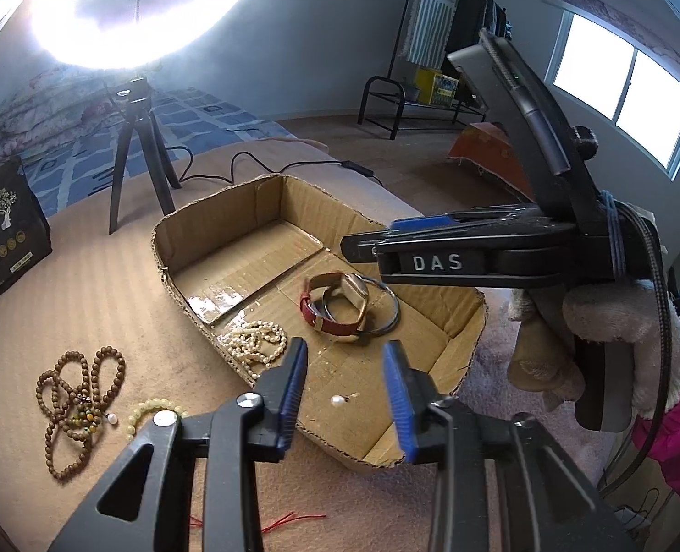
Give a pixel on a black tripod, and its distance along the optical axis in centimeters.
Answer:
(151, 155), 24.5 centimeters

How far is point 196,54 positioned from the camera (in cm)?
98.3

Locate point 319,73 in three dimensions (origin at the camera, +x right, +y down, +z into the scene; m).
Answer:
(-0.143, -1.353, 1.533)

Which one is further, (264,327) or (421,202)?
(421,202)

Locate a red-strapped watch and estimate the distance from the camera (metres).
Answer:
[337,325], 0.224 metres

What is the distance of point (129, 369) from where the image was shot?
18.0 centimetres

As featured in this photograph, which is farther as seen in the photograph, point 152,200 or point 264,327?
point 152,200

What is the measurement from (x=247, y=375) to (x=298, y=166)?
39.9 cm

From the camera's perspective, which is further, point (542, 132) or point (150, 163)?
point (150, 163)

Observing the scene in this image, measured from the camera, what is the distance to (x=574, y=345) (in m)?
0.10

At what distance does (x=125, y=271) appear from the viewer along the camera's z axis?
248 mm

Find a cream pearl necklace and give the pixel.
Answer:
(255,344)

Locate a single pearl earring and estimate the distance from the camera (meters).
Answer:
[338,401], 0.195 meters

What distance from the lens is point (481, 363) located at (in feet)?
0.79

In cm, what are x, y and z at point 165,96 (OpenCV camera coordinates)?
(-80.7, -82.4, 91.6)

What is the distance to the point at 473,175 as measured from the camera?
147.3cm

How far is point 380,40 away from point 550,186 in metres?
2.28

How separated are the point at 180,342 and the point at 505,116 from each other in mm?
263

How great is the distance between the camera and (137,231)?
294 mm

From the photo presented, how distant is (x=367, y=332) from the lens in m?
0.24

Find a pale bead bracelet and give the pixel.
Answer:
[152,409]

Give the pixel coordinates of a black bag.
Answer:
(3, 238)

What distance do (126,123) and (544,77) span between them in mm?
3377
